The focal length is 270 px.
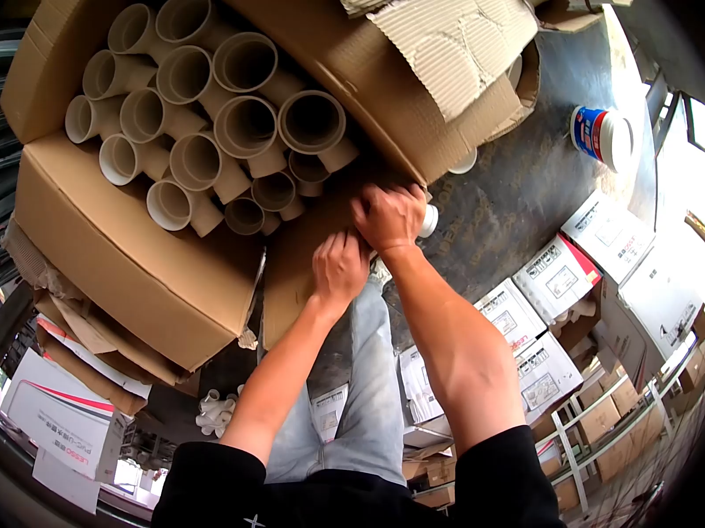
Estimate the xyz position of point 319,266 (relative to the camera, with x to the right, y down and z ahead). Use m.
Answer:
(-0.053, 0.004, 0.437)

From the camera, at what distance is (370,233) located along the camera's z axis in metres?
0.40

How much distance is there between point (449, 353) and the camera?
241 millimetres

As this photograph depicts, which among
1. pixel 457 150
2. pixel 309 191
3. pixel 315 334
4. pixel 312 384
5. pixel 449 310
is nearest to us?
pixel 449 310

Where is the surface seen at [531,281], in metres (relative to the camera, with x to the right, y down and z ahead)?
(0.829, 0.086, 1.046)

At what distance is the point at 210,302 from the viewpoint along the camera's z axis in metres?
0.51

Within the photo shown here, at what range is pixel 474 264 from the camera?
1.11 metres

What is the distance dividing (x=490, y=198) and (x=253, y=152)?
89.0cm

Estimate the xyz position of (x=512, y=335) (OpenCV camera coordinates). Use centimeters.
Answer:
(69.7, 30.7, 98.9)

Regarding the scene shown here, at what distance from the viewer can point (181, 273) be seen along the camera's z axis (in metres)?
0.47

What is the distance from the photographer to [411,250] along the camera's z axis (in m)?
0.39

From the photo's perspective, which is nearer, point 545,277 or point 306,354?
point 306,354

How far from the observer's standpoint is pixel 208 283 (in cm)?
53.1

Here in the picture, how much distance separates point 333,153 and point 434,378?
1.464ft

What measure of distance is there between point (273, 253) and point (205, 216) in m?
0.27

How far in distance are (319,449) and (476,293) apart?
103.2cm

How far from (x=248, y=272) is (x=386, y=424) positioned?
0.51 meters

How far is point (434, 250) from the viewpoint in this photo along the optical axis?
1.06 meters

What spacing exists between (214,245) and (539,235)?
131.3 cm

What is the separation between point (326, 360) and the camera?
4.499 ft

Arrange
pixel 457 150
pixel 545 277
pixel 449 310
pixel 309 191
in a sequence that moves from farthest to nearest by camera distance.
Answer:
pixel 545 277
pixel 309 191
pixel 457 150
pixel 449 310

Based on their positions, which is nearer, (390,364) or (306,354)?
(306,354)

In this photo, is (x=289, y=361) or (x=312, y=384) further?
(x=312, y=384)
